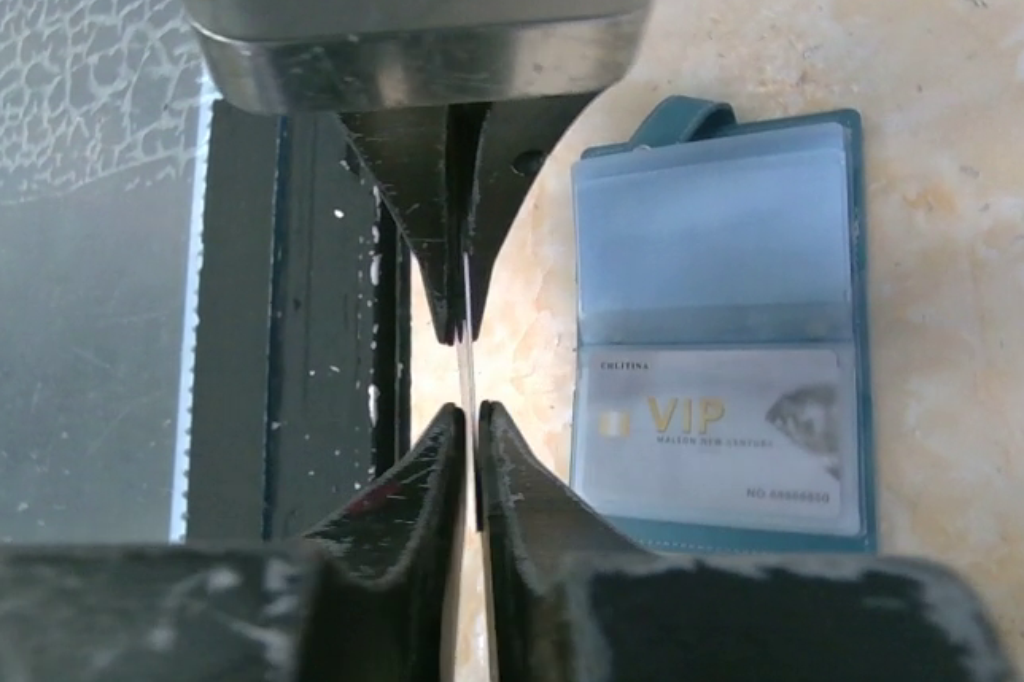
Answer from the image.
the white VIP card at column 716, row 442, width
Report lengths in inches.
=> 2.3 in.
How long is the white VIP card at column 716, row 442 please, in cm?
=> 9.4 cm.
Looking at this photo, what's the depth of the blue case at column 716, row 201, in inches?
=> 9.6 in.
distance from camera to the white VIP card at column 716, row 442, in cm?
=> 23.5 cm.
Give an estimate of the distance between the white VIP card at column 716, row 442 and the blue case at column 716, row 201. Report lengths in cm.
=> 8.5 cm.
